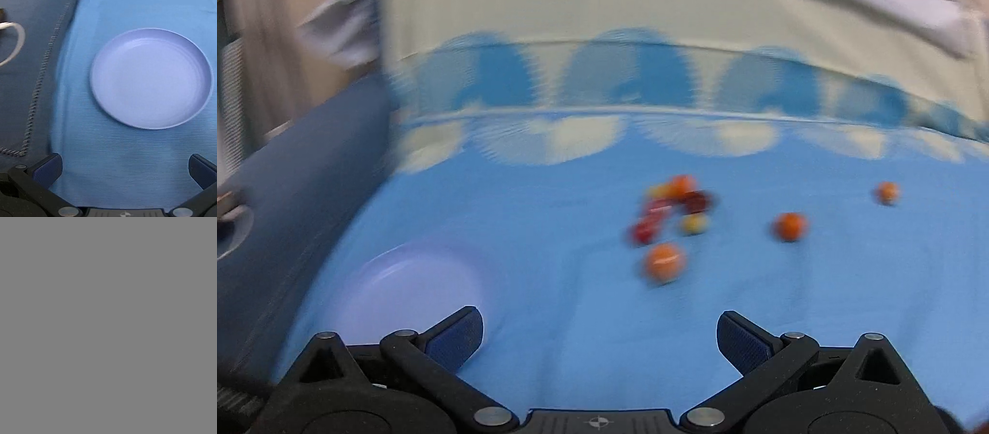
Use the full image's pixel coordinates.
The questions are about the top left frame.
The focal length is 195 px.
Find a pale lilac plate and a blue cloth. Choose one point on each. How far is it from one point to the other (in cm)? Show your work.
Pale lilac plate: pixel (200, 100), depth ~ 29.2 cm
Blue cloth: pixel (145, 169), depth ~ 27.2 cm
Offset across the image ~ 13.3 cm
Depth offset = 29.2 - 27.2 = 2.0 cm
Straight-line distance = sqrt(offset across the image**2 + depth offset**2) = sqrt(13.3**2 + 2.0**2) = 13.4 cm
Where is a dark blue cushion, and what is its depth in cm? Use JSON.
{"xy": [1, 90], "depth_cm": 21.6}
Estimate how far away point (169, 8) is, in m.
0.410
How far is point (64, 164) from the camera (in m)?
0.276
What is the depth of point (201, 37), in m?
0.367
